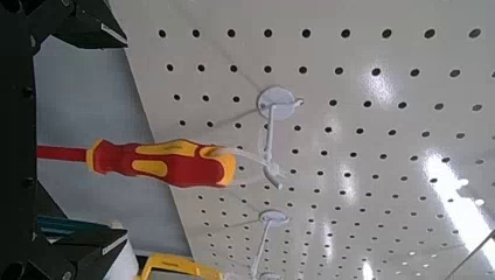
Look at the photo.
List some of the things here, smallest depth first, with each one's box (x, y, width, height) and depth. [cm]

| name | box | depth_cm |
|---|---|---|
| red and yellow screwdriver | [37, 139, 199, 49] | 15.8 |
| white pegboard hook | [258, 86, 46, 103] | 22.8 |
| white pegboard | [113, 0, 382, 280] | 24.9 |
| white pegboard hook | [251, 210, 39, 70] | 33.5 |

